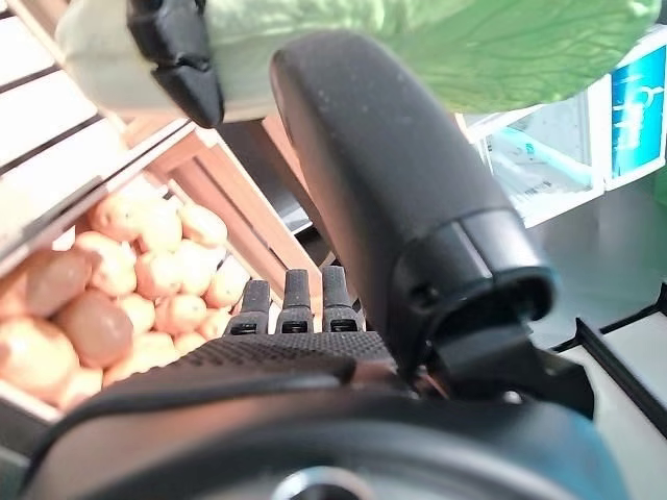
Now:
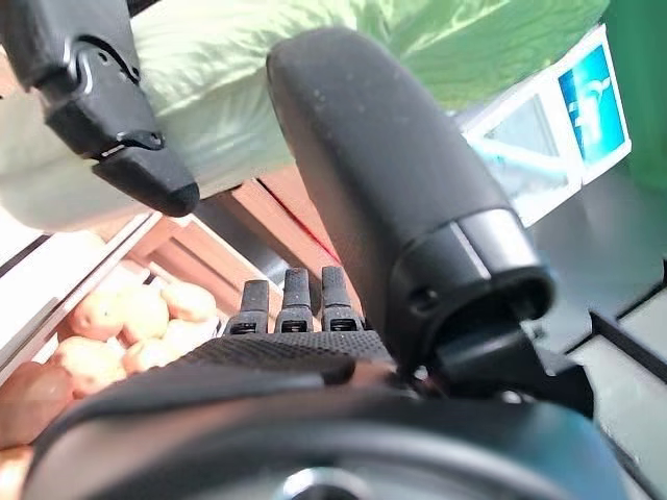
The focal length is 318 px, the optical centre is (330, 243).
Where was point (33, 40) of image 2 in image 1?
out of view
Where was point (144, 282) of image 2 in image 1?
[163, 197]
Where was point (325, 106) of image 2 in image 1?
moved
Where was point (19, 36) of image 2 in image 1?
out of view
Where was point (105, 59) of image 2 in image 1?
out of view
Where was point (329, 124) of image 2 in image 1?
on the gripper
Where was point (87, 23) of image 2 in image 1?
out of view
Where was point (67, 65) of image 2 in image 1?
out of view
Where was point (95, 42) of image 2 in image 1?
out of view
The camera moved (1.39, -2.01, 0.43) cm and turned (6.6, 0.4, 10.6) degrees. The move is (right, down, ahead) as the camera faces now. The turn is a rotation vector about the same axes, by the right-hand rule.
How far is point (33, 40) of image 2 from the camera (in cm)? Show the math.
Match in image 1: out of view, so can't triangulate
Depth by eye ≈ 9.2 cm
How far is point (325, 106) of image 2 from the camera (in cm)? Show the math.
Match in image 1: it moved, so can't triangulate
Depth by eye ≈ 7.6 cm
